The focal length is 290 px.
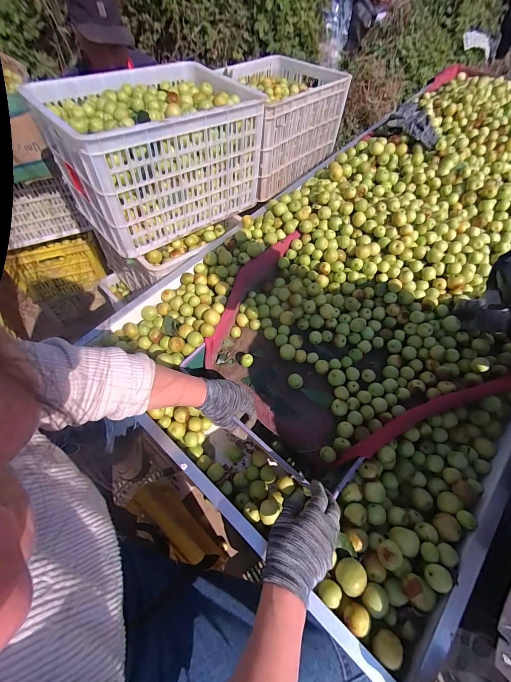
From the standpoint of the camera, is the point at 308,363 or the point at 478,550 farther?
the point at 308,363

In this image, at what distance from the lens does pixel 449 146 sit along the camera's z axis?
0.972 m

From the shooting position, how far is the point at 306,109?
3.092 feet

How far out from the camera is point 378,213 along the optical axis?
824 mm

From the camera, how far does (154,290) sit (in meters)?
0.765

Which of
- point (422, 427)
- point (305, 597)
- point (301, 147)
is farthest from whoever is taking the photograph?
point (301, 147)

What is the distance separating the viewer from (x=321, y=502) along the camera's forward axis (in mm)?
400

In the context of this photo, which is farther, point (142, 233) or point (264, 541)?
point (142, 233)

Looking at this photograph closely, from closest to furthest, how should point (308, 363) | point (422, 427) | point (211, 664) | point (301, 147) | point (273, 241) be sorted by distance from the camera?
point (211, 664)
point (422, 427)
point (308, 363)
point (273, 241)
point (301, 147)

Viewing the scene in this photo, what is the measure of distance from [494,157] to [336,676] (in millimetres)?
1384

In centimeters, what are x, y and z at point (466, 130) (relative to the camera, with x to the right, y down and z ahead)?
(72.0, -71.5, 99.1)

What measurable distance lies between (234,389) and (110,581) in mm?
346

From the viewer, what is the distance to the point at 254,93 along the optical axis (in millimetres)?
733

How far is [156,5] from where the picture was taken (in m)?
1.818

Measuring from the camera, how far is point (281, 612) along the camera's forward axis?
0.318m

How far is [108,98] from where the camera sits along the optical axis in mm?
732

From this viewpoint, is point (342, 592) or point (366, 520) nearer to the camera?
point (342, 592)

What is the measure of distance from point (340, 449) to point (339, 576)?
0.202 m

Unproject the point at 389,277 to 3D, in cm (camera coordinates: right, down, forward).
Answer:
(35.1, -16.7, 76.4)

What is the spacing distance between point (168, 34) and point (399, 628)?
2.960m

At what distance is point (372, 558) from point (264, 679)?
24.0cm

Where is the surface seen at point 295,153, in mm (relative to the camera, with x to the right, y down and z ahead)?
(143, -669, 1036)

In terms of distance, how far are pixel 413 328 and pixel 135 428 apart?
2.591 feet
